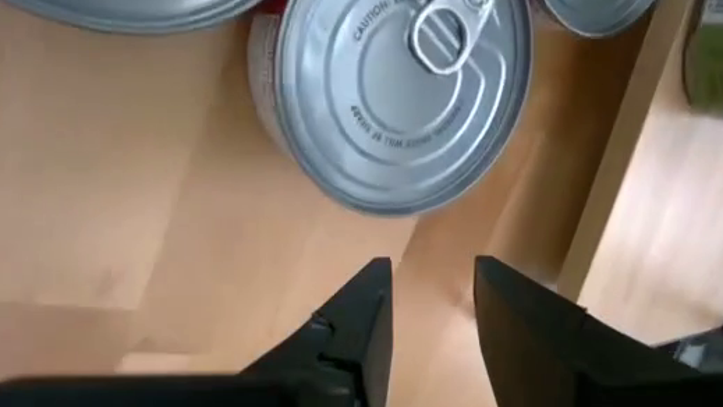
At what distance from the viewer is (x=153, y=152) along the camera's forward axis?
0.132 m

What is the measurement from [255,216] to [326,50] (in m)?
0.063

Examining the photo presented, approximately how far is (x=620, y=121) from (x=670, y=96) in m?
0.021

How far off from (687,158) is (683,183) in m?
0.013

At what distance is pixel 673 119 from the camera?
181 mm

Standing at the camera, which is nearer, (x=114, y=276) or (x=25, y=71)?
(x=25, y=71)

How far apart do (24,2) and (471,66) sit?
0.357 ft

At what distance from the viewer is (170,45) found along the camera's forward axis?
0.411ft

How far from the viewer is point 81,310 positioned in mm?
138

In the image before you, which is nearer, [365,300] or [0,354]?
[365,300]

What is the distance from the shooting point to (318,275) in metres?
0.174

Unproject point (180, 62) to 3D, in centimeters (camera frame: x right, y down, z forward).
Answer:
(-5.0, -3.9, 12.8)

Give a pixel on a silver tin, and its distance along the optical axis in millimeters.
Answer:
[390, 82], 128 millimeters

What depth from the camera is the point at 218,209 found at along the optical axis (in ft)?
0.482

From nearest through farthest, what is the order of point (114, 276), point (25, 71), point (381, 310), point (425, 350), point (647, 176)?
1. point (381, 310)
2. point (25, 71)
3. point (114, 276)
4. point (647, 176)
5. point (425, 350)

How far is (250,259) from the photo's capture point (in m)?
0.158

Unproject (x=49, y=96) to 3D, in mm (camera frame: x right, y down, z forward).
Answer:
(-78, -27, 117)

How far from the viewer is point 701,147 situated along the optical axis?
0.200m
